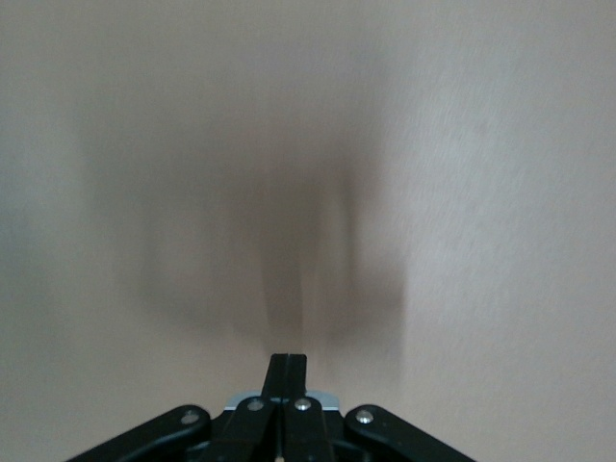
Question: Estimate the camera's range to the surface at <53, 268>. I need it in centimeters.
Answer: 16.2 centimeters.

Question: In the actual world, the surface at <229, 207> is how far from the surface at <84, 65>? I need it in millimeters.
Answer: 80 millimeters.

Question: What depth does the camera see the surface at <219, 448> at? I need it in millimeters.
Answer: 90 millimeters.

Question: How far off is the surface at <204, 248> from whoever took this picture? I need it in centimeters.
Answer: 15.2 centimeters.

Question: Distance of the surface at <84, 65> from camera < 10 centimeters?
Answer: No.

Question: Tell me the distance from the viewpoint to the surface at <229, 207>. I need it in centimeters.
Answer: 14.8 centimeters.

